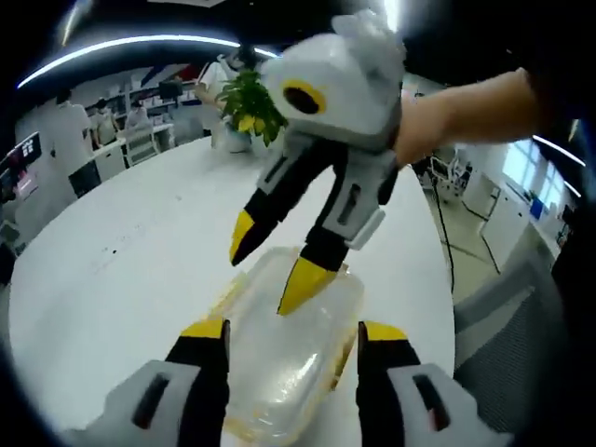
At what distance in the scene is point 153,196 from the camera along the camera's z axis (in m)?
0.432

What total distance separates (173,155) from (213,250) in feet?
2.374

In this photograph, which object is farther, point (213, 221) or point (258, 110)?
point (258, 110)

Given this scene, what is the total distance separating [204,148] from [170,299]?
808 millimetres

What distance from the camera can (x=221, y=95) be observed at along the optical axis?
0.528 m

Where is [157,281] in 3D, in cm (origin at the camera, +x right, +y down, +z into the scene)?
(-20.5, 7.6, 23.3)

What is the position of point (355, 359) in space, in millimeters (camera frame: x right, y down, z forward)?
(66, 144, 177)

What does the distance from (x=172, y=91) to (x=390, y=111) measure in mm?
4715

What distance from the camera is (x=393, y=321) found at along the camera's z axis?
0.709 feet

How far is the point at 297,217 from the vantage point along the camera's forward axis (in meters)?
0.388

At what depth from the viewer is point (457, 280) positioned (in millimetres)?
1389

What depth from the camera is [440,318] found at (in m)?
0.213

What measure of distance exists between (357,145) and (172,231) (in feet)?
1.155

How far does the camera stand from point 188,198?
1.388 ft

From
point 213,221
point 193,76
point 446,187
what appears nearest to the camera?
point 213,221

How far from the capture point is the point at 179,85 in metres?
2.738

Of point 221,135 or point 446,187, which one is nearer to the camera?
point 221,135
